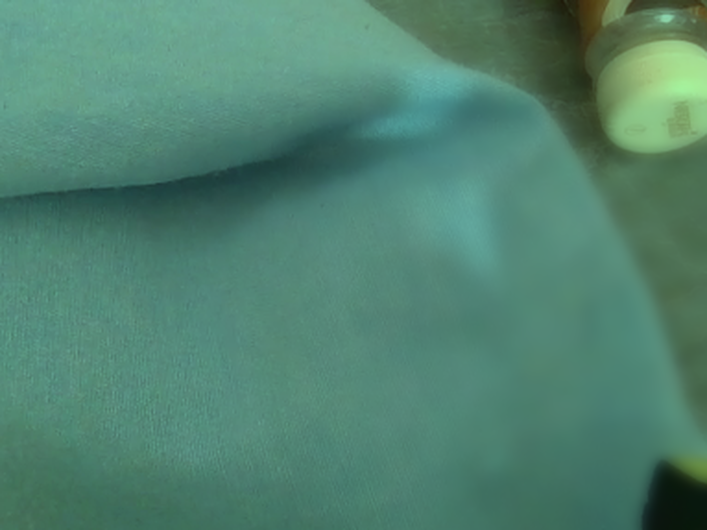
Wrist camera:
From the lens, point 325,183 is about 10.2 centimetres away.
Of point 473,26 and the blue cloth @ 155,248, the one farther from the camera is point 473,26.
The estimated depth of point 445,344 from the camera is 9.6 centimetres.
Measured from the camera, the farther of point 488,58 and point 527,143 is point 488,58.
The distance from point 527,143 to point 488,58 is 17.2 centimetres.
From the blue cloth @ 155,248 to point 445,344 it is 4.1 centimetres.
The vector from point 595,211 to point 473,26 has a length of 18.9 centimetres.
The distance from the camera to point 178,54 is 10.3 centimetres.
